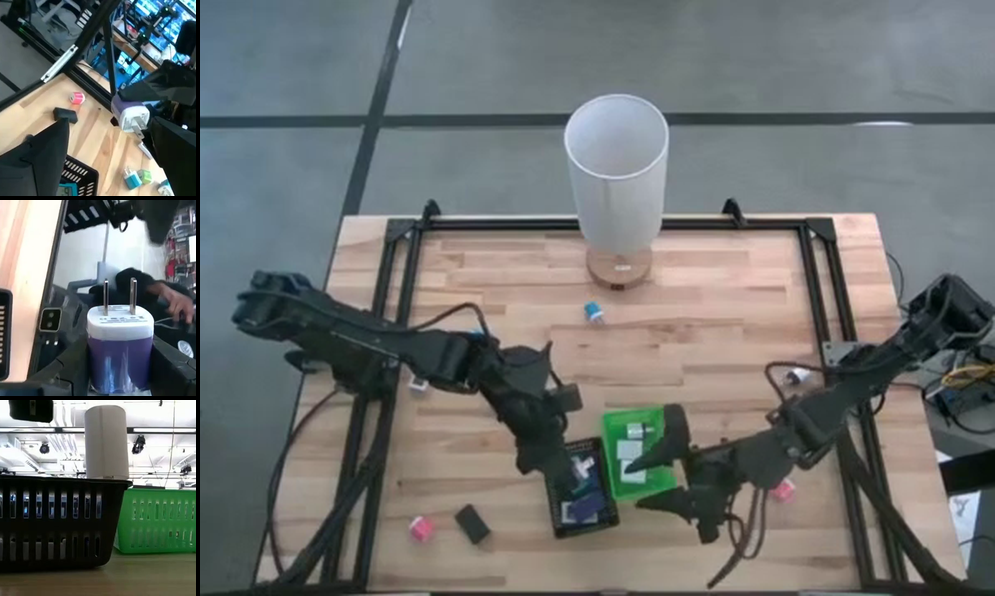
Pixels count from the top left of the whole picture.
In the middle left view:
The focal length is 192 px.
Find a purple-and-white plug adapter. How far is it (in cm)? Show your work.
Location: (119, 345)
Endpoints: (88, 335), (152, 335)
Size in pixels = 152 - 88 = 64 px
Physical size ~ 2.8 cm
Depth = focal length * physical size / size in pixels = 192 * 2.8 / 64 = 8.4 cm
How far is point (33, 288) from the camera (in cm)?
35.2
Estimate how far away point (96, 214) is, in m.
0.640
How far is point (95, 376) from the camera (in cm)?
8.7
